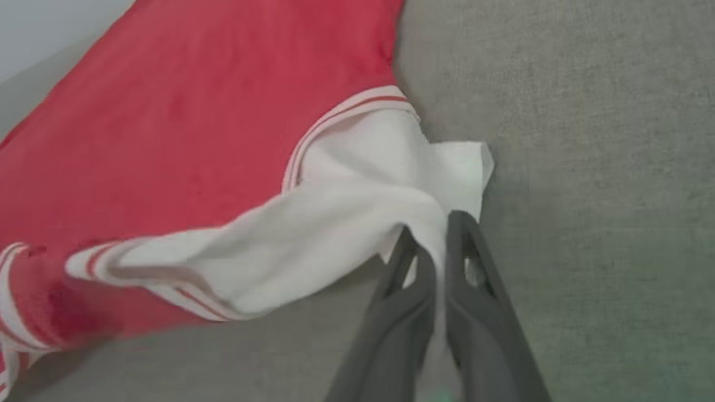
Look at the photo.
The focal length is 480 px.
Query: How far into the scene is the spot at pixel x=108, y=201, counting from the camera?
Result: 11 in
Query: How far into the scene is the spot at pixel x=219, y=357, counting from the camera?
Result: 9 in
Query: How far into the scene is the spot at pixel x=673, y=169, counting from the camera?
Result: 6 in
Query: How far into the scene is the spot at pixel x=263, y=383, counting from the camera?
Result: 8 in
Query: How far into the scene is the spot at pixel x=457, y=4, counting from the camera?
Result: 9 in
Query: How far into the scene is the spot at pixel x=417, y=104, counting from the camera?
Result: 8 in
